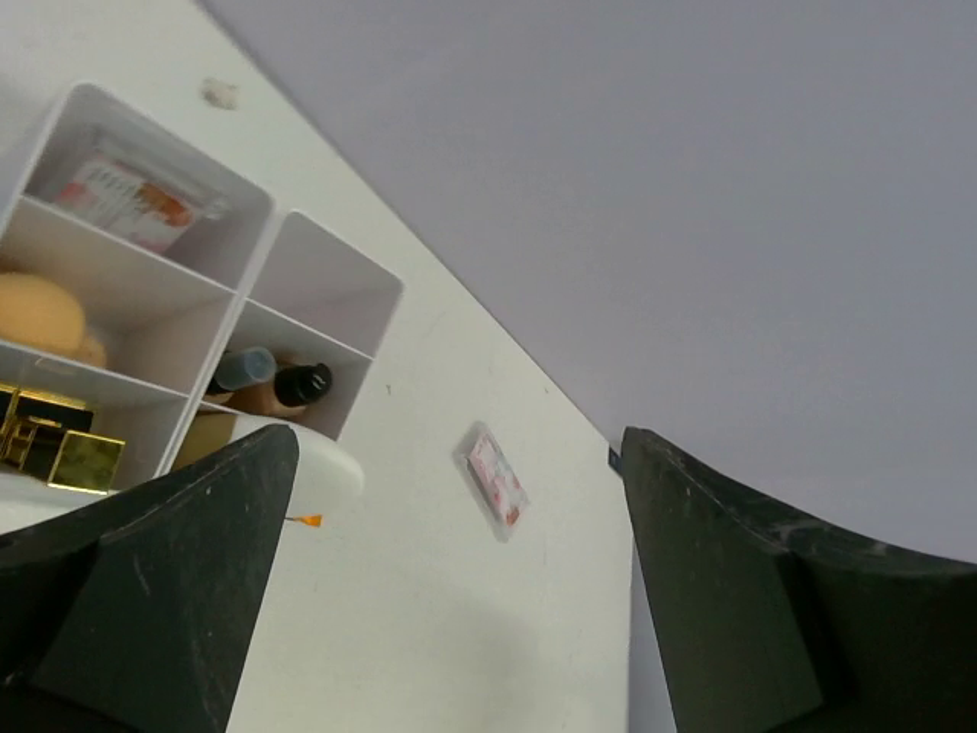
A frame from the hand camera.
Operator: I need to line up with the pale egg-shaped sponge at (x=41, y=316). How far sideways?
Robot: left: 18.1cm
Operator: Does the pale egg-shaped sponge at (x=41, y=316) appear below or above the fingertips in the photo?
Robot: above
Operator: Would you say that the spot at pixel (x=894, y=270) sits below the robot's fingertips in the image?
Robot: no
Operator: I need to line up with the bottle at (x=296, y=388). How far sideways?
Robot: left: 9.8cm
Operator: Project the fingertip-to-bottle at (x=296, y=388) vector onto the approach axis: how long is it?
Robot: 12.7cm
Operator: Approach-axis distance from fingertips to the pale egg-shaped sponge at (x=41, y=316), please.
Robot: 9.5cm
